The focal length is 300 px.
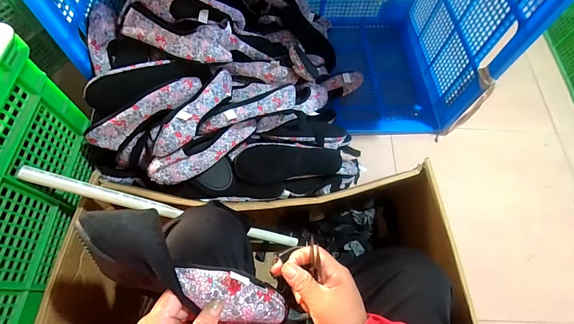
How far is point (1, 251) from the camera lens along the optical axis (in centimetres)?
48.3

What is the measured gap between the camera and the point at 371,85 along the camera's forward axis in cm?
112.5

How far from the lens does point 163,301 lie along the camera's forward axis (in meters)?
0.292

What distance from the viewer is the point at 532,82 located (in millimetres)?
1215

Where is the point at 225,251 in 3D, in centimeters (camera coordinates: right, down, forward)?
(-8.4, 12.3, 41.0)

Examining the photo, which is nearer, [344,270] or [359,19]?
[344,270]

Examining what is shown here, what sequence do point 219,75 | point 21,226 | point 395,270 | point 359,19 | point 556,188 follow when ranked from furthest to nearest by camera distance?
1. point 359,19
2. point 556,188
3. point 219,75
4. point 21,226
5. point 395,270

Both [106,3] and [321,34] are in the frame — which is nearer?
[106,3]

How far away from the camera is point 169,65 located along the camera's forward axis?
2.227 ft

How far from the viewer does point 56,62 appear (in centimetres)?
108.3

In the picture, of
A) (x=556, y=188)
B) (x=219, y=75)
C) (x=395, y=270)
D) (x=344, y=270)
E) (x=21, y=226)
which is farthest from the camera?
(x=556, y=188)

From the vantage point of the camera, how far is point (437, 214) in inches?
24.42

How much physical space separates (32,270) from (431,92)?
1.217 meters

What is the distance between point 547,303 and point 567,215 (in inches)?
11.16

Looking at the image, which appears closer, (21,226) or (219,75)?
(21,226)

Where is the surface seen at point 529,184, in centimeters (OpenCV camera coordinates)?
(82.4, 7.6, 101.8)

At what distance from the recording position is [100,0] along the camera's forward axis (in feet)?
2.399

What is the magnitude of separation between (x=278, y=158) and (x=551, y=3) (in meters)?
0.675

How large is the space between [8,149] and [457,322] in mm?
817

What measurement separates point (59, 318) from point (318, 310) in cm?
52.0

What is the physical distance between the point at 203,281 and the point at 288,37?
3.173 ft

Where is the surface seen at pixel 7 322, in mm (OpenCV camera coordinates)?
(-461, 264, 494)

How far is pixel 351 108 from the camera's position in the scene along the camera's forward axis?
1.042 meters
